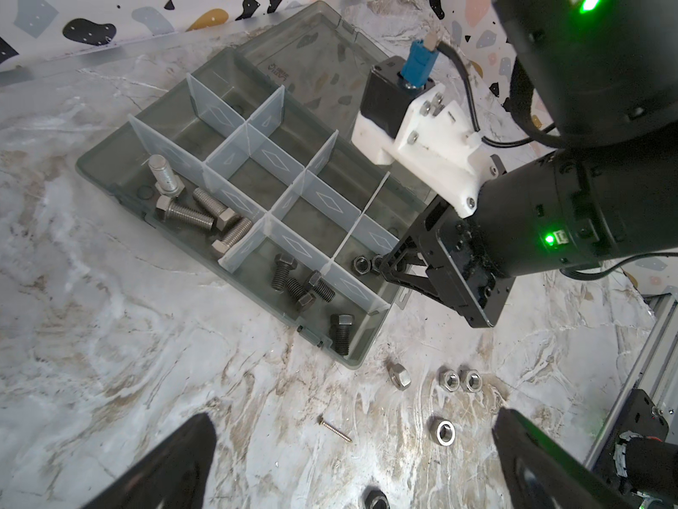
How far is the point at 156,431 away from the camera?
0.838 feet

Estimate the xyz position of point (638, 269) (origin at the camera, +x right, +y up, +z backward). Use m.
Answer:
(0.570, -0.026, -0.504)

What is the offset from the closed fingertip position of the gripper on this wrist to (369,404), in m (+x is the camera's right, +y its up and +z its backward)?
(0.028, -0.097, -0.211)

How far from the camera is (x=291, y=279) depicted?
30.9cm

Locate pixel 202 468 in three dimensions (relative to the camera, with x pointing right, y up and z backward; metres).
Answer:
(-0.041, -0.061, -0.087)

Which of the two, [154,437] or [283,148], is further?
[283,148]

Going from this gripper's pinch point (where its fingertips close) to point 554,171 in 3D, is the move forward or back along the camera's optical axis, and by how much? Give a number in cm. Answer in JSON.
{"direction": "forward", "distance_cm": 3.6}

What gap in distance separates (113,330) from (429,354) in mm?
323

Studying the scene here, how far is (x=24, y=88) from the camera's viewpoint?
1.045ft

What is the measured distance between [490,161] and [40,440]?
1.268 feet

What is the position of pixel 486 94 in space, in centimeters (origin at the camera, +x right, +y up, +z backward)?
(26.6, 26.7, -50.9)

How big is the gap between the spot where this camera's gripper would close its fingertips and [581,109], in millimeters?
125

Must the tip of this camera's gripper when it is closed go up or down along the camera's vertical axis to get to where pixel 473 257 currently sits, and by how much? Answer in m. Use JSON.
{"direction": "up", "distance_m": 0.053}

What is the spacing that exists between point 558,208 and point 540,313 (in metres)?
0.347

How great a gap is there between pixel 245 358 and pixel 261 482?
10.4 cm

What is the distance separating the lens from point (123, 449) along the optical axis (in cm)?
24.6

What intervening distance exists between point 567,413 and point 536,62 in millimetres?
445

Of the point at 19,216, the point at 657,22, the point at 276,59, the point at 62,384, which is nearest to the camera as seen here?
the point at 657,22

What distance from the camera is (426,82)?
6.38 inches

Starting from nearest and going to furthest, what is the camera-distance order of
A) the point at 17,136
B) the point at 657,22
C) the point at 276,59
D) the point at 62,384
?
the point at 657,22, the point at 62,384, the point at 17,136, the point at 276,59

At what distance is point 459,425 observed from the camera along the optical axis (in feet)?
1.048

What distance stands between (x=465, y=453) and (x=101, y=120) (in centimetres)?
52.5

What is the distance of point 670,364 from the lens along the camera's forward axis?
0.433 meters

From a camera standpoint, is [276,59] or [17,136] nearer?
[17,136]

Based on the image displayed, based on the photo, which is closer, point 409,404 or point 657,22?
point 657,22

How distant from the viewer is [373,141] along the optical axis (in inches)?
7.11

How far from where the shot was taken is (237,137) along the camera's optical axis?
0.302 meters
